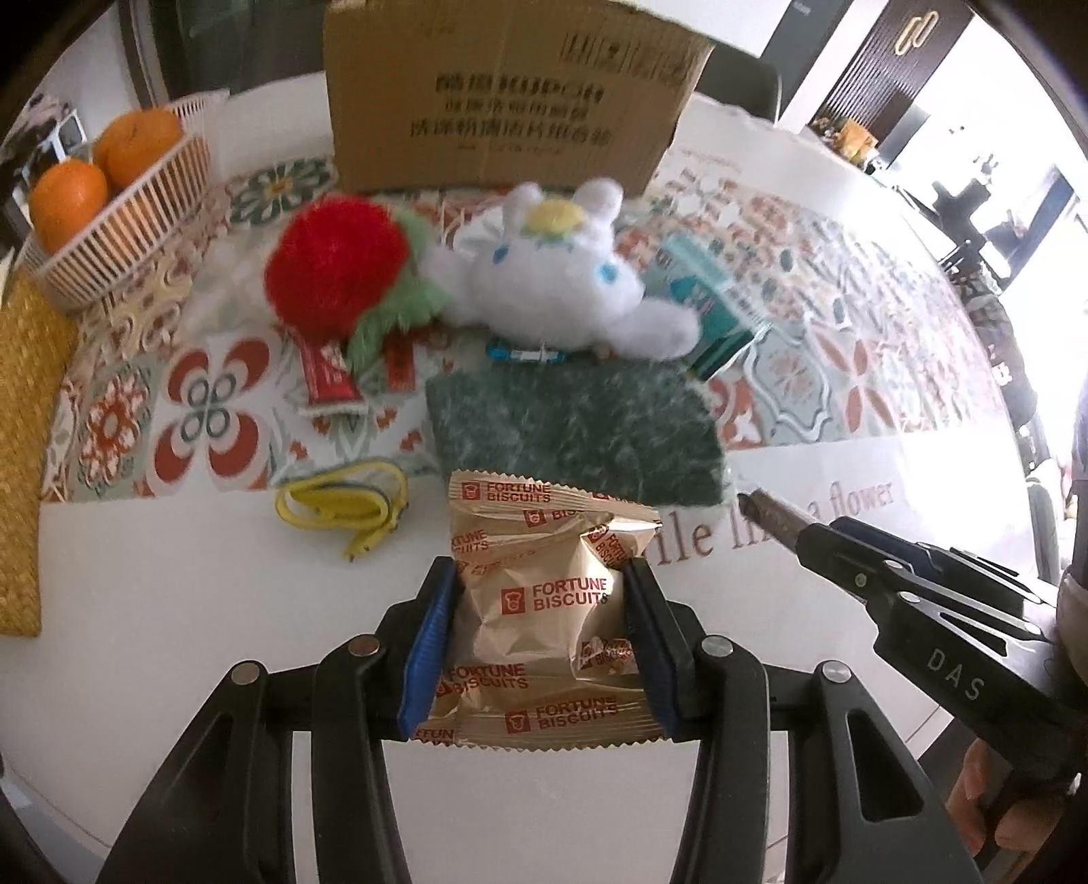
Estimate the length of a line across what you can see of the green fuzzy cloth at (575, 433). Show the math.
Real size ~ 12.1 cm
Edge pixels: (434, 433), (716, 433)
Size in pixels = 716 - 434 = 282 px
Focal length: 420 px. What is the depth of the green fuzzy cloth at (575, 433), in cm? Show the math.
Depth = focal length * real size / size in pixels = 420 * 12.1 / 282 = 18.0 cm
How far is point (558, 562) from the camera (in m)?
0.10
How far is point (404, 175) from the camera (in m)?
0.23
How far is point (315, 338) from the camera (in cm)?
17.8
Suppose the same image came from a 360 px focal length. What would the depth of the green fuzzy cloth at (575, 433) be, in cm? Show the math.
Depth = focal length * real size / size in pixels = 360 * 12.1 / 282 = 15.4 cm
